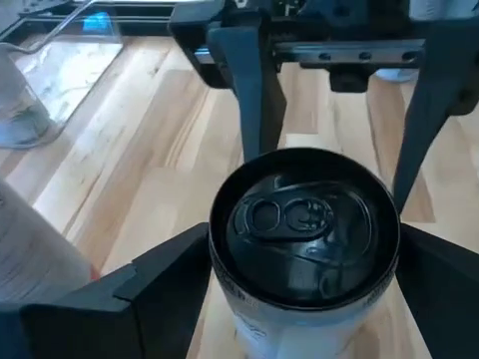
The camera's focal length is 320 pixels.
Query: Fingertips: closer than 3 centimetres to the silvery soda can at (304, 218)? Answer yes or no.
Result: Yes.
